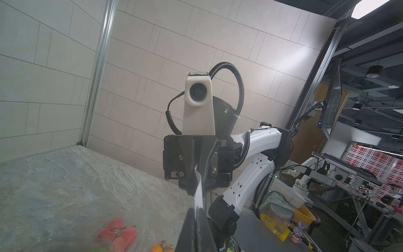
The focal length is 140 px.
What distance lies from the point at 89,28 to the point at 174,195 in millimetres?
763

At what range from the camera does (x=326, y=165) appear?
23.62 inches

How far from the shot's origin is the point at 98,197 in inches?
18.66

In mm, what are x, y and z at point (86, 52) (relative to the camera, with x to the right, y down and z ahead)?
(-483, -330, 622)

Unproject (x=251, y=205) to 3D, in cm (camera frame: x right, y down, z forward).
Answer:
(28.6, 35.4, 72.6)

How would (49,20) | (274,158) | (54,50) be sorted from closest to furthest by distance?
1. (274,158)
2. (49,20)
3. (54,50)

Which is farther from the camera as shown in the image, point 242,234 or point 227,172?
point 242,234

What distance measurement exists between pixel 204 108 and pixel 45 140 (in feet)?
2.477

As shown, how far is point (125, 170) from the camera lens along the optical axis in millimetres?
672

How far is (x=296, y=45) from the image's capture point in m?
0.618

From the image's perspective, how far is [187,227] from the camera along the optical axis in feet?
0.242

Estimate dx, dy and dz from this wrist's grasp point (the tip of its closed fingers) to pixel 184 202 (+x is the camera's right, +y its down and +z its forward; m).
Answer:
(-0.049, 0.233, 0.512)

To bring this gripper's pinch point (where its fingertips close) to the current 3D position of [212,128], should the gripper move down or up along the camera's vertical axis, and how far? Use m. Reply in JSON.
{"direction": "up", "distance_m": 0.055}

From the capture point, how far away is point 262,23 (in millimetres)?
615

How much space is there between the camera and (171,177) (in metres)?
0.188

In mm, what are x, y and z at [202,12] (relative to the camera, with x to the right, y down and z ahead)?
(30, -503, 628)

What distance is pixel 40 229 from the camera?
32.8 centimetres

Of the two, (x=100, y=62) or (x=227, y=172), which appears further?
(x=100, y=62)

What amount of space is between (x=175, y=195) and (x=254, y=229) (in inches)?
14.14

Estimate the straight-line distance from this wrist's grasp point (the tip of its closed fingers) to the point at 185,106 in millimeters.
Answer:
130

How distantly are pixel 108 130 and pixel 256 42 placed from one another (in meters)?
0.836

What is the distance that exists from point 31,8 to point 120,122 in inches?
17.82

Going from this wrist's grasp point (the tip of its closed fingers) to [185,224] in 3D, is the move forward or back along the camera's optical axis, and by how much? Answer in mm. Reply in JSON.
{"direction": "back", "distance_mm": 19}

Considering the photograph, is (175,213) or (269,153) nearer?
(269,153)

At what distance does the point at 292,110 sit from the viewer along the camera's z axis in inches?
26.24

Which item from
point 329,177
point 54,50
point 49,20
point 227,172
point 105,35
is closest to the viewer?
point 227,172

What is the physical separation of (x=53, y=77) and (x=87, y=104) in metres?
0.188
